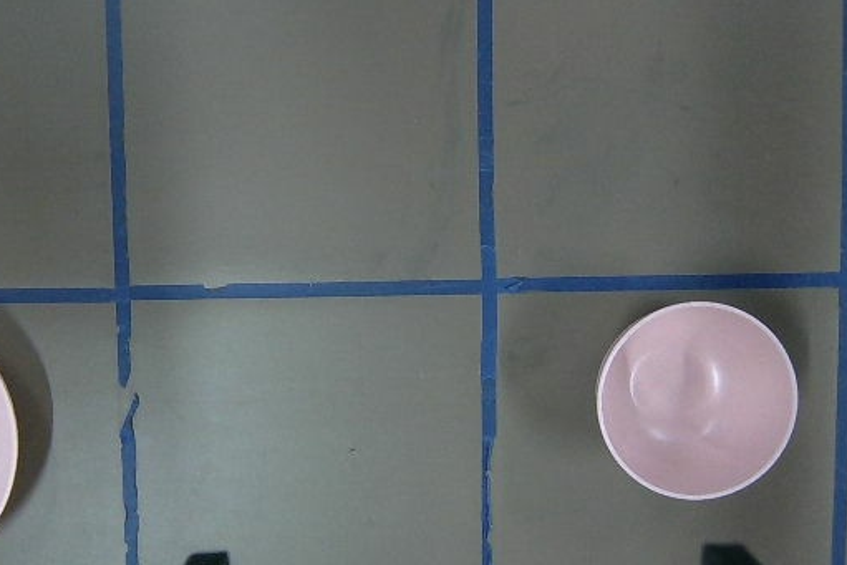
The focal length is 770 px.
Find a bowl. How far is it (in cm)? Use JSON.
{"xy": [696, 390], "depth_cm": 51.0}
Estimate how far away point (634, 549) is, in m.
0.52
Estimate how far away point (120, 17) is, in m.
0.50
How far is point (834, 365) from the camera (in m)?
0.51
